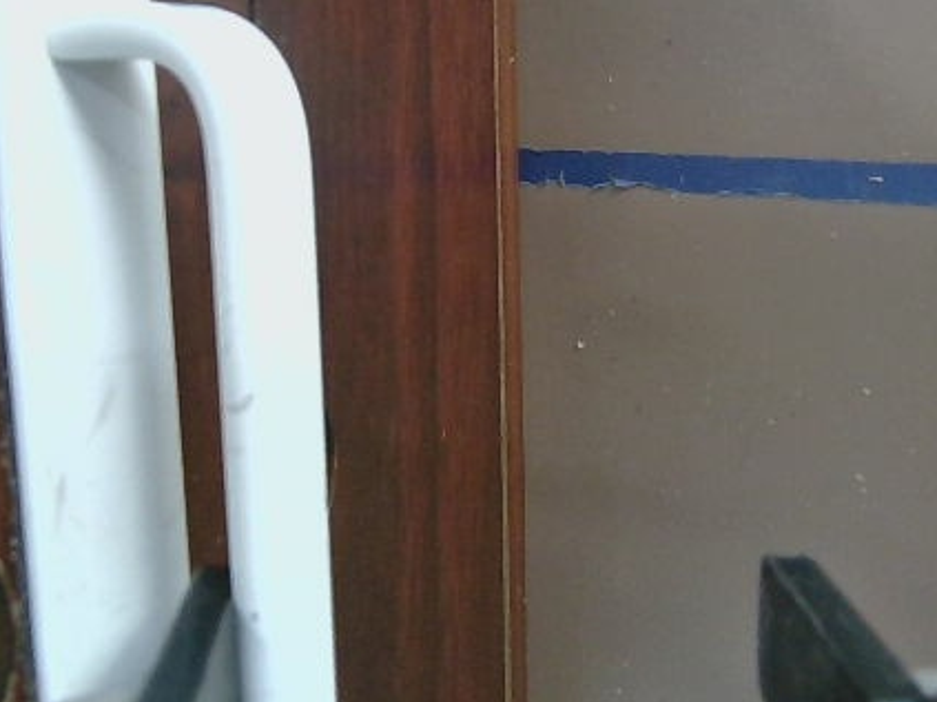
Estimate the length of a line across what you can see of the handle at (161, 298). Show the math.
Physical size: about 3.9 cm
Edges: (5, 311), (316, 287)
Size in the image = sqrt((316 - 5)^2 + (311 - 287)^2) = 312 px
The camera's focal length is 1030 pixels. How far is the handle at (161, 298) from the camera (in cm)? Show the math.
Distance from the camera = focal length * physical size / size in the image = 1030 * 3.9 / 312 = 12.9 cm
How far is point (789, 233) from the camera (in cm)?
25.3
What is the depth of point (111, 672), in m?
0.139
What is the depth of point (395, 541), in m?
0.235
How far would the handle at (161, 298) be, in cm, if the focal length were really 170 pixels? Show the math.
Distance from the camera = focal length * physical size / size in the image = 170 * 3.9 / 312 = 2.1 cm
